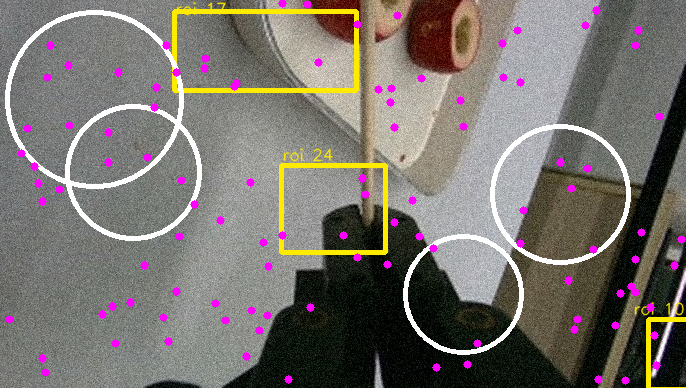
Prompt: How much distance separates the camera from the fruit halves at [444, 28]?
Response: Roughly 17.3 cm

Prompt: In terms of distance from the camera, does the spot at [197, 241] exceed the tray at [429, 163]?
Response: No

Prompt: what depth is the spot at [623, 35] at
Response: Roughly 147.9 cm

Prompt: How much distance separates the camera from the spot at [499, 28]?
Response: Roughly 22.8 cm

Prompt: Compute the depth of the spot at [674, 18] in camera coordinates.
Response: Roughly 143.9 cm

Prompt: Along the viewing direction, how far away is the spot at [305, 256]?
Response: Roughly 17.1 cm

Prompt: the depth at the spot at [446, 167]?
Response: Roughly 21.7 cm

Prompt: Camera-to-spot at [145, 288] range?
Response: Roughly 11.6 cm

